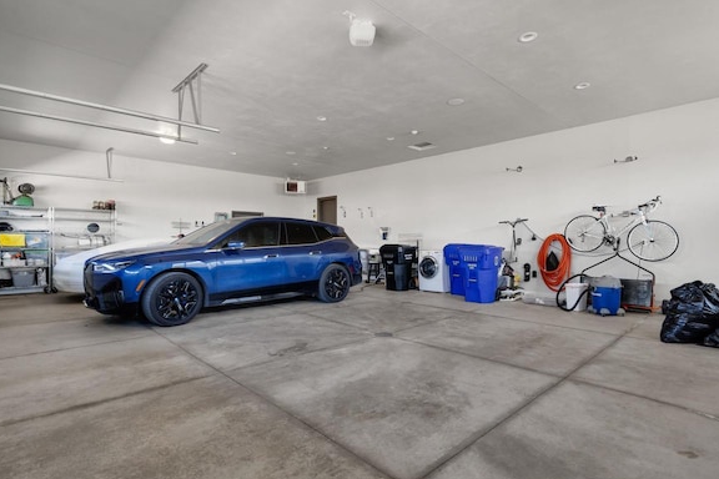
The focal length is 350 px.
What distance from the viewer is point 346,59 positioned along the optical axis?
3676 millimetres

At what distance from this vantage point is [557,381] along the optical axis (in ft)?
7.95

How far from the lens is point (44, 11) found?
295cm

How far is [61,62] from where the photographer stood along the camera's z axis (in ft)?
12.3

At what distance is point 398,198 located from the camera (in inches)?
339

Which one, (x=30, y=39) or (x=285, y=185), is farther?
(x=285, y=185)

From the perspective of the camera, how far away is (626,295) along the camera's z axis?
495 centimetres

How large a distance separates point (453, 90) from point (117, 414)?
14.9ft

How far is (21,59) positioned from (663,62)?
6690 mm

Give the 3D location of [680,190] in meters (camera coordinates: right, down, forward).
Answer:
(4.53, -0.69, 4.85)

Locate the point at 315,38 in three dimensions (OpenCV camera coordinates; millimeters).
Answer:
(-410, -1873, 3285)

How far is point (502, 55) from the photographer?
3567 mm

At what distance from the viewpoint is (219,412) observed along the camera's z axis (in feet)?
6.55

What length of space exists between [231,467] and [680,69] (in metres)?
5.48

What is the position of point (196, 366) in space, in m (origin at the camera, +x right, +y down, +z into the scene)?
(-1.27, 0.99, 2.75)

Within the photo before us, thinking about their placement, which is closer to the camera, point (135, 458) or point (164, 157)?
point (135, 458)

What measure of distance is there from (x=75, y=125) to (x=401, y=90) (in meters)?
5.35

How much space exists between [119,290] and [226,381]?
218 cm

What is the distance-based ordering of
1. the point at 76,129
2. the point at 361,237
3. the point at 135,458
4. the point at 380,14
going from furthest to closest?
1. the point at 361,237
2. the point at 76,129
3. the point at 380,14
4. the point at 135,458

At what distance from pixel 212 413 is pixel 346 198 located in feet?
26.8

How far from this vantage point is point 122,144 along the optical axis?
6.92 m

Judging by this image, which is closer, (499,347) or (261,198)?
(499,347)

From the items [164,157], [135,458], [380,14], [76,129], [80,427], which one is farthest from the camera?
[164,157]
